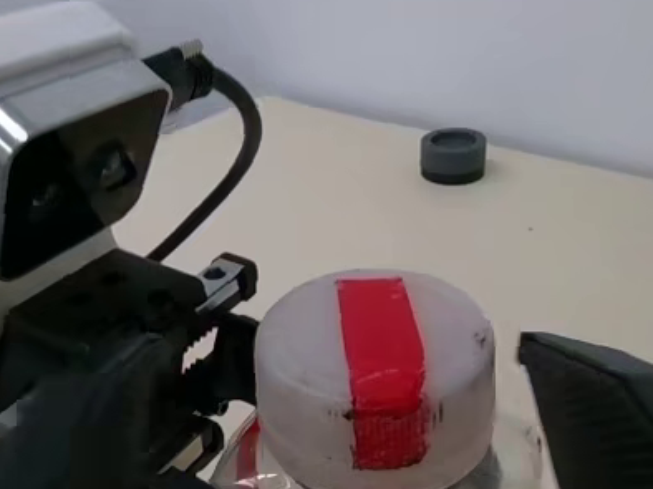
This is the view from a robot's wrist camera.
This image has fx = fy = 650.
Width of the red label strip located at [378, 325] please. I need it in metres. roughly 0.01 m
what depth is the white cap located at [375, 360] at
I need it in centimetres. roughly 10 cm
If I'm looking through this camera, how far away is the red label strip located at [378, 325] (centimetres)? roughly 11 cm
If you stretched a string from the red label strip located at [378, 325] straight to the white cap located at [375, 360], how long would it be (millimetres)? roughly 9 mm
